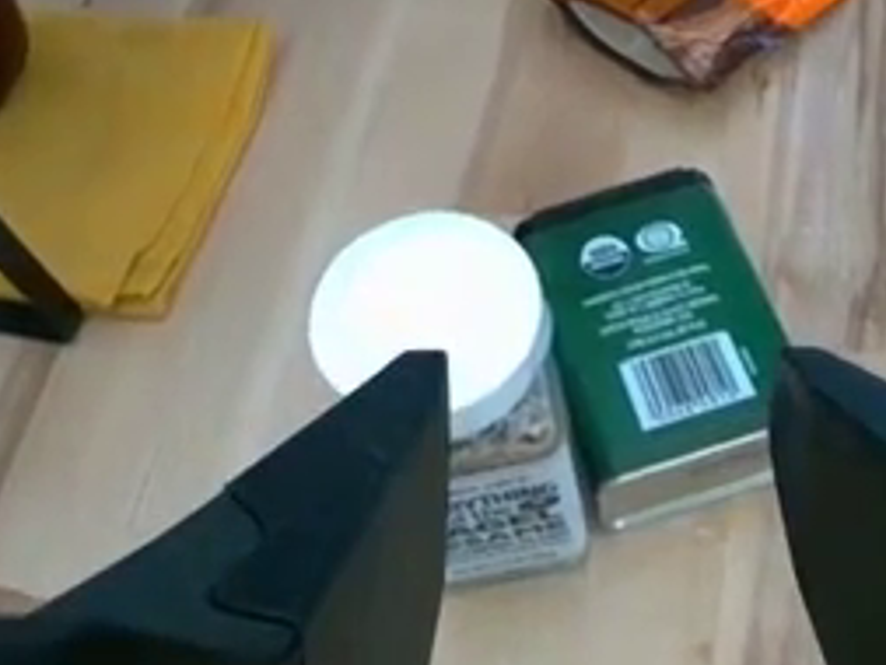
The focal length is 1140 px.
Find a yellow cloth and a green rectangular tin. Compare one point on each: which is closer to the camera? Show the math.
Yellow cloth: pixel (103, 159), depth ≈ 38.3 cm
Green rectangular tin: pixel (670, 334), depth ≈ 28.8 cm
Comparison: 28.8 < 38.3
Closer: green rectangular tin
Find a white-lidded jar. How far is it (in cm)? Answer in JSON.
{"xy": [428, 288], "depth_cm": 21.8}
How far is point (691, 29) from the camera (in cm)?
36.3
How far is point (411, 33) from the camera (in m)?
0.405
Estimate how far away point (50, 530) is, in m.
0.318
